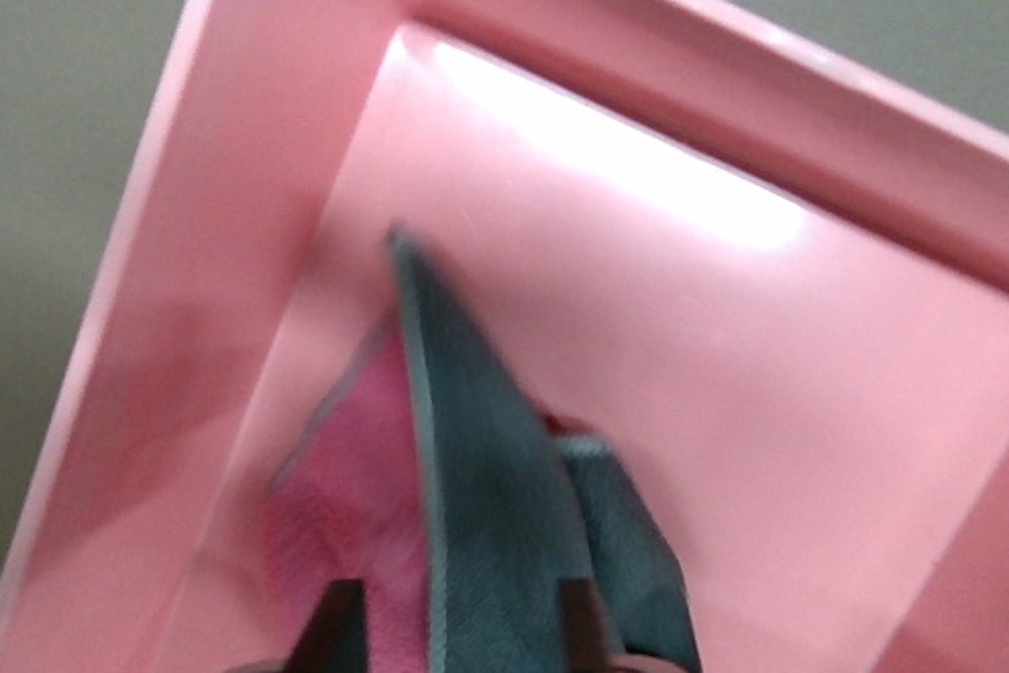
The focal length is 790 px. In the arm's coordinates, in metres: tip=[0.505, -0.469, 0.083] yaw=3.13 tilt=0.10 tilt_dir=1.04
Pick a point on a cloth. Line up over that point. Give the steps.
Cloth: pixel (488, 488)
Where the gripper would land: (482, 509)
Error right in the picture ≈ 0.002 m
Error up in the picture ≈ 0.005 m
Picture right, in the arm's axes = (cos(yaw), sin(yaw)) = (cos(3.13), sin(3.13)) = (-1.000, 0.012)
Picture up, in the arm's axes = (-sin(yaw), cos(yaw)) = (-0.012, -1.000)
Move = error right * picture right + error up * picture up = 0.002 * (-1.000, 0.012) + 0.005 * (-0.012, -1.000) = (-0.002, -0.005) m
Target = tip + move = (0.505, -0.469) + (-0.002, -0.005) = (0.503, -0.474) m
Length of the move = sqrt((-0.002)^2 + (-0.005)^2) = 0.005 m
Already lined up (within 0.02 m)? 0.005 < 0.02, so yes
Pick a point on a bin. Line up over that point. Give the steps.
Bin: pixel (164, 368)
Where the gripper would land: (482, 509)
Error right in the picture ≈ -0.069 m
Error up in the picture ≈ 0.047 m
Picture right, in the arm's axes = (cos(yaw), sin(yaw)) = (cos(3.13), sin(3.13)) = (-1.000, 0.012)
Picture up, in the arm's axes = (-sin(yaw), cos(yaw)) = (-0.012, -1.000)
Move = error right * picture right + error up * picture up = -0.069 * (-1.000, 0.012) + 0.047 * (-0.012, -1.000) = (0.068, -0.048) m
Target = tip + move = (0.505, -0.469) + (0.068, -0.048) = (0.573, -0.517) m
Length of the move = sqrt(0.068^2 + (-0.048)^2) = 0.083 m
Already lined up (within 0.02 m)? 0.083 >= 0.02, so no
